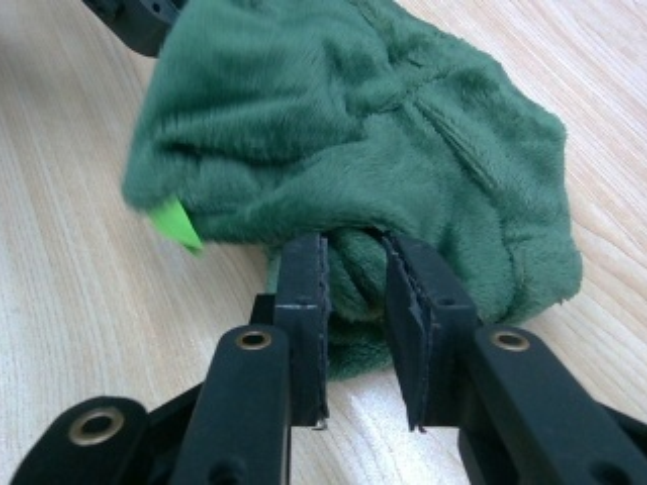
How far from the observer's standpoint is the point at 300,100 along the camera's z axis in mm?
127

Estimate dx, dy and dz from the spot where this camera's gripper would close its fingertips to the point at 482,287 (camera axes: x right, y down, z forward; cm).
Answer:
(3.6, 0.6, 0.7)

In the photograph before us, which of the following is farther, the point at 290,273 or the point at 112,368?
the point at 112,368

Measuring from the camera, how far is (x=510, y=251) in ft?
0.41

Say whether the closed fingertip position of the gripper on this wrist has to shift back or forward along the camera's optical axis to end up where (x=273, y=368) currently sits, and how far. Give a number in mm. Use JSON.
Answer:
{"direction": "back", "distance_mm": 49}

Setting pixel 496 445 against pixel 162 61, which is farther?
pixel 162 61

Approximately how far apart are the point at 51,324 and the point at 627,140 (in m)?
0.27

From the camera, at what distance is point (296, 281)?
0.08 m

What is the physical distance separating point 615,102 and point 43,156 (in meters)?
0.28

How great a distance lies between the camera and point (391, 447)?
0.465ft

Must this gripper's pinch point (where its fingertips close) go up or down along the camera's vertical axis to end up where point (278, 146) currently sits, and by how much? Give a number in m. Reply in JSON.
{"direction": "up", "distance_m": 0.034}

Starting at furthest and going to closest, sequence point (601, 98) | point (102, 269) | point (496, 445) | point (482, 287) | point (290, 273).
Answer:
point (601, 98), point (102, 269), point (482, 287), point (290, 273), point (496, 445)

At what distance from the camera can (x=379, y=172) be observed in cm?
12.4

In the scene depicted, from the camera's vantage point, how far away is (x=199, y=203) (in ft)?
0.41

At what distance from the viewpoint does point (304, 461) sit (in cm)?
13.8

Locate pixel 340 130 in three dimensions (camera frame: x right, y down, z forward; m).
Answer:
(0.005, -0.033, 0.130)

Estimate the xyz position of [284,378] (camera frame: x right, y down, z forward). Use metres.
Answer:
(-0.006, 0.019, 0.061)

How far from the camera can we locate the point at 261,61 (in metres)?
0.13

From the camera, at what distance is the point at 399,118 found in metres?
0.14

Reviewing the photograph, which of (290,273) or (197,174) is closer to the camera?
(290,273)

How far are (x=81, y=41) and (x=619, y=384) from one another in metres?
0.29

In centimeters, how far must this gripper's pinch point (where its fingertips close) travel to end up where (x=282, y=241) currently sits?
2.5

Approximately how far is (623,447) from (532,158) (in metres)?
0.11

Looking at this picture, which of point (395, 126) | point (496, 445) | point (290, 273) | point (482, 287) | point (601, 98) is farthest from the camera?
point (601, 98)

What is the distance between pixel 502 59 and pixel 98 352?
241 mm

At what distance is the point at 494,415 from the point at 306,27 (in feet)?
0.40

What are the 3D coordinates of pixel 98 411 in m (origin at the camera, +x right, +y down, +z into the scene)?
(-0.031, 0.023, 0.059)
